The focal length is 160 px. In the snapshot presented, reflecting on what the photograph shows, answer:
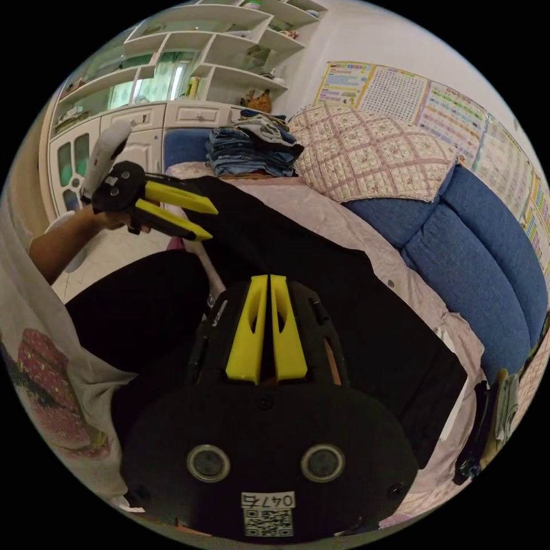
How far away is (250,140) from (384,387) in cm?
142.8

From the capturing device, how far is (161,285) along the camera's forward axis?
372 millimetres

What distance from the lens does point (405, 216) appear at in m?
0.75

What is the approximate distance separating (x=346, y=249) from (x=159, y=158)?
193.5cm

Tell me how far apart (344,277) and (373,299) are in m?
0.12

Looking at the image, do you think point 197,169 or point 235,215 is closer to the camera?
point 235,215

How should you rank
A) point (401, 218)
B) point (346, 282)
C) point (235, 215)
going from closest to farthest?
point (346, 282) → point (235, 215) → point (401, 218)

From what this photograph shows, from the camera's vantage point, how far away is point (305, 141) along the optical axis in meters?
1.06

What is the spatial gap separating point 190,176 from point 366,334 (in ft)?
4.33

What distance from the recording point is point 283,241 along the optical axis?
570mm

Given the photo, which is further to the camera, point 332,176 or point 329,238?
point 332,176

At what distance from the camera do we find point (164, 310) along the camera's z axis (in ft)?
1.24

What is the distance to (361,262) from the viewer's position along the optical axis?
570mm

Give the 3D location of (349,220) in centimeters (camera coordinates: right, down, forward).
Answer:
(44.4, -38.1, 89.5)

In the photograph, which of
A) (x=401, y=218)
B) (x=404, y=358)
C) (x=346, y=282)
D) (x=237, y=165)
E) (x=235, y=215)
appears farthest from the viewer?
(x=237, y=165)

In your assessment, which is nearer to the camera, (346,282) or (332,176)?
(346,282)

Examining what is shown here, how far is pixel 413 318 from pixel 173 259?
792 millimetres

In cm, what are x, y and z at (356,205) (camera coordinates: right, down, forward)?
(53.4, -51.6, 94.7)

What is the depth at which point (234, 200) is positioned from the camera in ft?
2.27

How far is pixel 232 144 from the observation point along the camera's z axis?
846 millimetres

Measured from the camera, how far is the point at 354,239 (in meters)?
0.75

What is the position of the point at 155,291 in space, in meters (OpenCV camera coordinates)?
(-0.324, 0.026, 0.358)

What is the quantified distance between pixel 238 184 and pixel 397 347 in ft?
3.77
